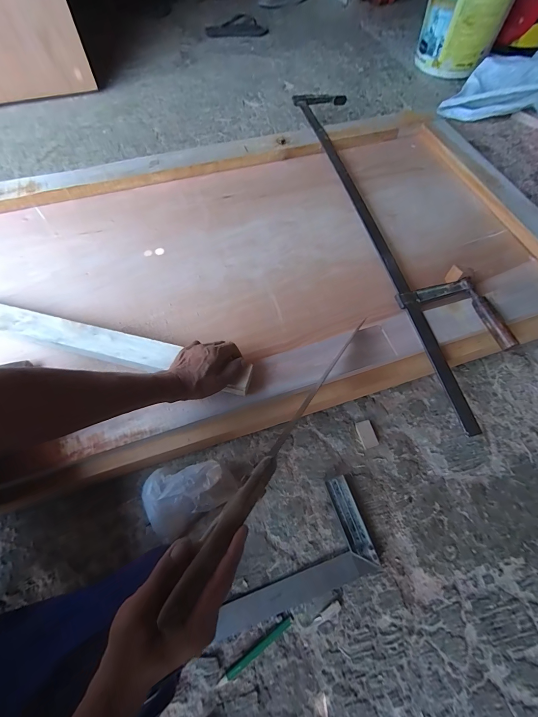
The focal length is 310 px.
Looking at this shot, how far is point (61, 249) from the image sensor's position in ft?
2.333

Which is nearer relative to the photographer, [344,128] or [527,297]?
[527,297]

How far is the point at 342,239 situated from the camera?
75.8 cm

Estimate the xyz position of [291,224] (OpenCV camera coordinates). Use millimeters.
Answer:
(55, -331, 780)

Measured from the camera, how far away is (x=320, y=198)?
2.680ft

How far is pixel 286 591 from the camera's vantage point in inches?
20.10

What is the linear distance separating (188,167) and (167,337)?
49.3cm

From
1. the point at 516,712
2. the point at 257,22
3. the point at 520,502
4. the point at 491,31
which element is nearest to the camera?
the point at 516,712

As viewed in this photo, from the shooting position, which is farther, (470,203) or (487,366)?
(470,203)

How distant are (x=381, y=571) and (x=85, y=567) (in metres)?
0.497

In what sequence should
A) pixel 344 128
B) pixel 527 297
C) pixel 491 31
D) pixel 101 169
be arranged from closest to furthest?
1. pixel 527 297
2. pixel 101 169
3. pixel 344 128
4. pixel 491 31

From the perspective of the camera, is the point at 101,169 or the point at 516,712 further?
the point at 101,169

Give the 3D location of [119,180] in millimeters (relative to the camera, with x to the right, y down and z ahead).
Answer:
(-378, -450, 793)

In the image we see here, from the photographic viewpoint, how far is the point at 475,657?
483 millimetres

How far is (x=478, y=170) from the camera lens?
2.829 feet

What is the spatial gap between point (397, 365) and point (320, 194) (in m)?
0.505

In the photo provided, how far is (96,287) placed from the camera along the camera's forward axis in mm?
674

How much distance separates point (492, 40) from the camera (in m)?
1.144

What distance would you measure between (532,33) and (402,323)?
1487 mm

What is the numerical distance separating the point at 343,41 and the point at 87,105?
1085 millimetres

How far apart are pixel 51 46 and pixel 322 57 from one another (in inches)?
38.58

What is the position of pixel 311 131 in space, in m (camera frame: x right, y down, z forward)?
(0.122, -0.649, 0.897)

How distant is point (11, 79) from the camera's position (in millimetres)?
1103
